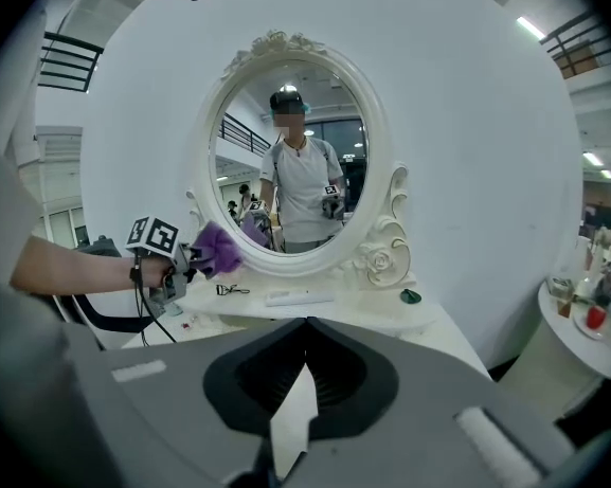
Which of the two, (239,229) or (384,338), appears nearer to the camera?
(384,338)

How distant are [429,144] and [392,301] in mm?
411

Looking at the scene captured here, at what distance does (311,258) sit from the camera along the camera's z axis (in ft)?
1.394

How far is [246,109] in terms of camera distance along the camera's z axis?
383.8 cm

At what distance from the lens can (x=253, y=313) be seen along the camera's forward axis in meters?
0.376

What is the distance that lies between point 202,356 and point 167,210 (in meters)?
0.632

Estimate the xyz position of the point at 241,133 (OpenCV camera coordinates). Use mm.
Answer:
(-1790, -3087, 3813)

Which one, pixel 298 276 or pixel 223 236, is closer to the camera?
pixel 223 236

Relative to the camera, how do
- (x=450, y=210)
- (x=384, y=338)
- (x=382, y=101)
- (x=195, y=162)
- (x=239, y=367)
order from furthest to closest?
(x=195, y=162)
(x=450, y=210)
(x=382, y=101)
(x=384, y=338)
(x=239, y=367)

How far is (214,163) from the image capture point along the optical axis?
428 millimetres

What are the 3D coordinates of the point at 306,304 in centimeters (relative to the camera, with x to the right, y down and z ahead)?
(0.2, 15.5, 39.6)

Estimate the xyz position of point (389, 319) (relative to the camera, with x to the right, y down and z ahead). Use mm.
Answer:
(190, 172, 322)

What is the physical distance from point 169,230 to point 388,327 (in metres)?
0.480

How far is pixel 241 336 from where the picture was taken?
0.075 meters

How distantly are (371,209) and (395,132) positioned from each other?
7.98 inches

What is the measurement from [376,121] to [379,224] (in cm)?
24.0

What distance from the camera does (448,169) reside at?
312mm

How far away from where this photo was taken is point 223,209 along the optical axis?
45.9 cm

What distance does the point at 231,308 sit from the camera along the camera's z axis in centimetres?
39.6

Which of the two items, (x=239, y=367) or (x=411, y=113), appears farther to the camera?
(x=411, y=113)

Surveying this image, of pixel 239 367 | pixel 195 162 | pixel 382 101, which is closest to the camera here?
pixel 239 367

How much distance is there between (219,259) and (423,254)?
541mm

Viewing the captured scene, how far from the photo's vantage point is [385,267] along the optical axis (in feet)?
1.216
